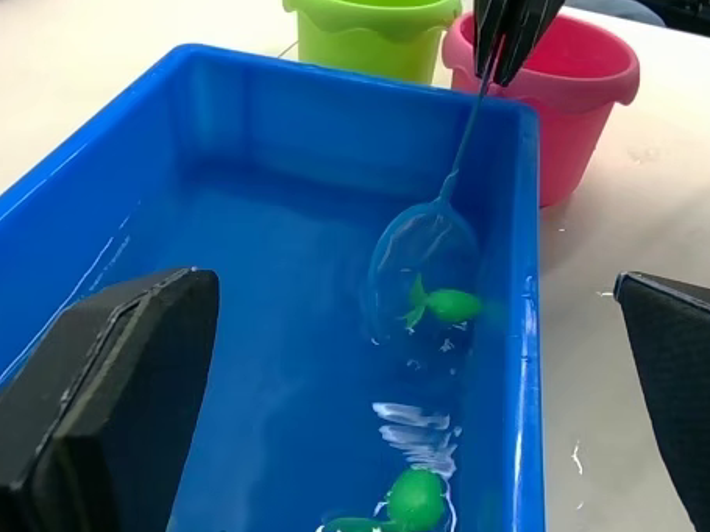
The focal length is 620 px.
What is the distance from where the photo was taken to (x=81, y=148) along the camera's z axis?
24.4cm

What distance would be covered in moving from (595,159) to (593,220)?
74mm

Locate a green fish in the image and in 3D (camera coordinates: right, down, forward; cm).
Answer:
(451, 305), at (4.0, 1.6, 25.8)

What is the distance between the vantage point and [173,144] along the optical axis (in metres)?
0.32

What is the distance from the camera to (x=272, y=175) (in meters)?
0.34

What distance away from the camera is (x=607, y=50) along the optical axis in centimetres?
34.1

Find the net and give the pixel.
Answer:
(428, 253)

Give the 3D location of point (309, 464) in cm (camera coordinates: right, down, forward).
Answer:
(-1.6, 6.8, 21.4)

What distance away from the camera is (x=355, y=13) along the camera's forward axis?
1.110ft

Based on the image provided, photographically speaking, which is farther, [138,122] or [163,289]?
[138,122]

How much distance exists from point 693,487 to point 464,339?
180 millimetres

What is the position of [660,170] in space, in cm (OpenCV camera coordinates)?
(21.2, -6.6, 41.2)

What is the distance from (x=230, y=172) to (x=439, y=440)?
0.649 ft

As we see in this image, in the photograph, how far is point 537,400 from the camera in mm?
167

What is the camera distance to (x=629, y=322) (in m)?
0.10

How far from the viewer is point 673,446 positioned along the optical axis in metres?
0.08

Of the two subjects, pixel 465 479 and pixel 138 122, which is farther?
pixel 138 122

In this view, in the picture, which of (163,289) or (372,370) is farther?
(372,370)

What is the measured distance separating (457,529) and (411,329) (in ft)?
0.29
